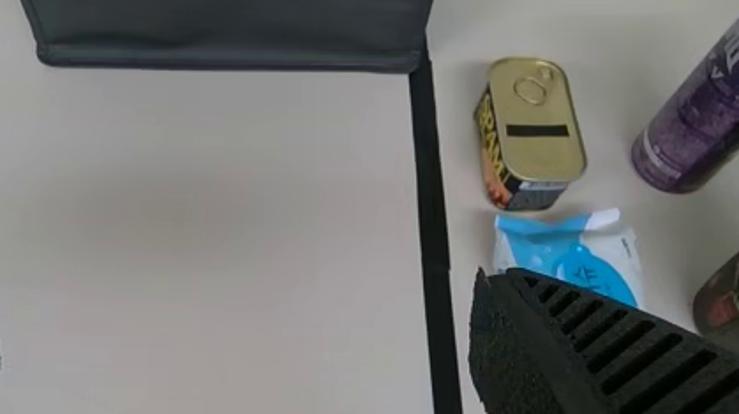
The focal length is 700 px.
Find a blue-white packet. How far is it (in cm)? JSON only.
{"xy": [589, 251], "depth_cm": 42.2}
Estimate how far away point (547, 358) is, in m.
0.088
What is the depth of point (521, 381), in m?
0.093
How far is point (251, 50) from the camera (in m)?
0.528
